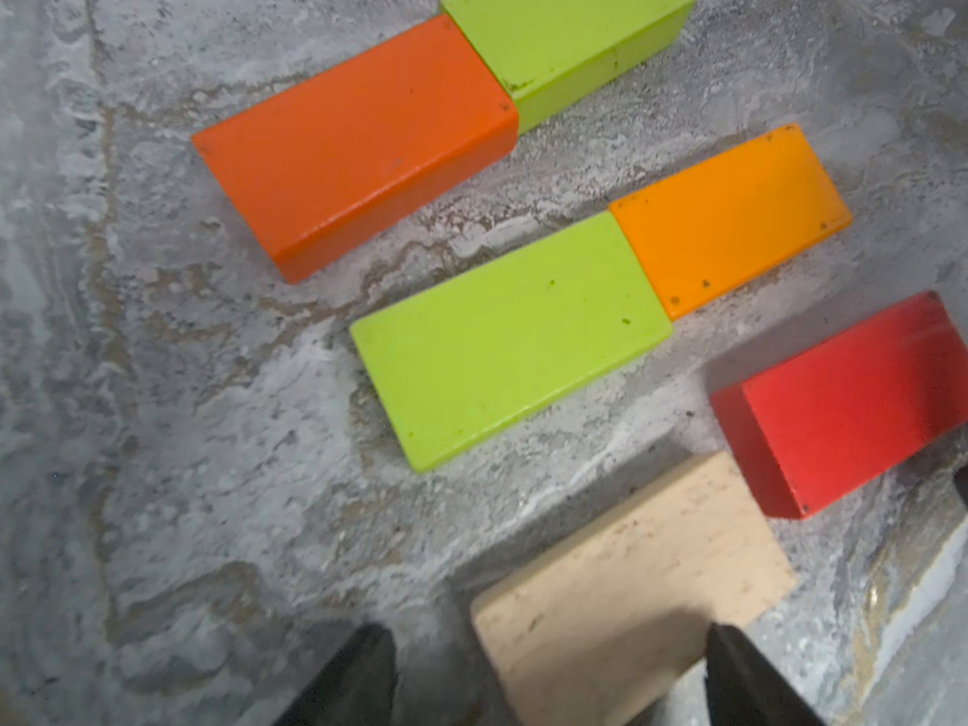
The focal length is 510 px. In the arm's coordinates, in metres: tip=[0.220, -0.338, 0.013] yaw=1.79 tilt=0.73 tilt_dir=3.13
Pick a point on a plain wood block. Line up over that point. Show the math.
Plain wood block: pixel (628, 607)
Where the gripper would land: (552, 655)
Offset right in the picture ≈ 0.011 m
Offset up in the picture ≈ 0.010 m
Picture right, in the arm's axes = (cos(yaw), sin(yaw)) = (cos(1.79), sin(1.79)) = (-0.217, 0.976)
Picture up, in the arm's axes = (-sin(yaw), cos(yaw)) = (-0.976, -0.217)
Move = offset right × picture right + offset up × picture up = 0.011 × (-0.217, 0.976) + 0.010 × (-0.976, -0.217) = (-0.012, 0.009) m
Target = tip + move = (0.220, -0.338) + (-0.012, 0.009) = (0.208, -0.329) m
Distance to move = √((-0.012)² + 0.009²) = 0.015 m
Lined up to begin with (within 0.02 m)? 0.015 < 0.02, so yes
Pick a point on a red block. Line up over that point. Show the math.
Red block: pixel (851, 403)
Where the gripper would land: (552, 655)
Offset right in the picture ≈ 0.061 m
Offset up in the picture ≈ 0.046 m
Picture right, in the arm's axes = (cos(yaw), sin(yaw)) = (cos(1.79), sin(1.79)) = (-0.217, 0.976)
Picture up, in the arm's axes = (-sin(yaw), cos(yaw)) = (-0.976, -0.217)
Move = offset right × picture right + offset up × picture up = 0.061 × (-0.217, 0.976) + 0.046 × (-0.976, -0.217) = (-0.058, 0.050) m
Target = tip + move = (0.220, -0.338) + (-0.058, 0.050) = (0.162, -0.288) m
Distance to move = √((-0.058)² + 0.050²) = 0.077 m
Lined up to begin with (within 0.02 m)? 0.077 ≥ 0.02, so no
